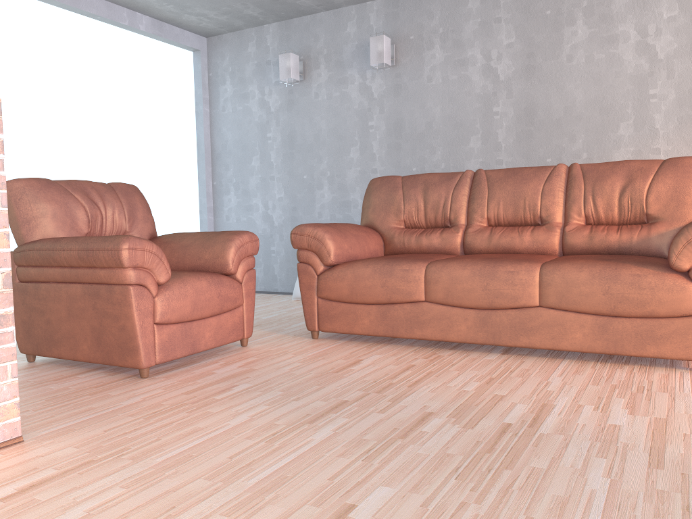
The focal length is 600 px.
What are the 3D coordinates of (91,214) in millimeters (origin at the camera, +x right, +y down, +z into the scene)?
(-1308, -231, 3081)

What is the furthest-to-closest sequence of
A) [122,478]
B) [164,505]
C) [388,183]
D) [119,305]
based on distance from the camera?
[388,183], [119,305], [122,478], [164,505]

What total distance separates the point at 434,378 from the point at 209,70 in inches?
173

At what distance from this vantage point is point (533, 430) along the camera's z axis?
185 centimetres

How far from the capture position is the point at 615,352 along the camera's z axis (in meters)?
2.61

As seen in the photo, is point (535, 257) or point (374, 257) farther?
point (374, 257)

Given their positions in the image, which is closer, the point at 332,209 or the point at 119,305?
the point at 119,305

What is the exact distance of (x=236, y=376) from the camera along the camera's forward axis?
260cm

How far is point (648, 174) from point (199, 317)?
2438 millimetres

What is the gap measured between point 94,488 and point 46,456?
323mm

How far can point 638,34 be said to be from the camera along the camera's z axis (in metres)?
4.02

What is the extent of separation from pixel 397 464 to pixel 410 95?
3.74 meters

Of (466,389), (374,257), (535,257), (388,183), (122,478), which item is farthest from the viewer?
(388,183)

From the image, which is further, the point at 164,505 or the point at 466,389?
the point at 466,389

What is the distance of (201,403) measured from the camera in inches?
87.5

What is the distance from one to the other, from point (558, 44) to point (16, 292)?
3789mm

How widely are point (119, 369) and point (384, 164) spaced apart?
2.91 m

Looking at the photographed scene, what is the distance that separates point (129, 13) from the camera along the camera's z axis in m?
4.99

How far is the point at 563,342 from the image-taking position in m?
2.71

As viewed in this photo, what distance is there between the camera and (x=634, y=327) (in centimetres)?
257

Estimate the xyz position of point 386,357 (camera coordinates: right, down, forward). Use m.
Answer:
(0.19, 0.47, 2.90)

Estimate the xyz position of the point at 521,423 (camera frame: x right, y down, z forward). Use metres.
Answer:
(0.56, 0.53, 1.92)

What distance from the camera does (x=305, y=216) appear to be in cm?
540
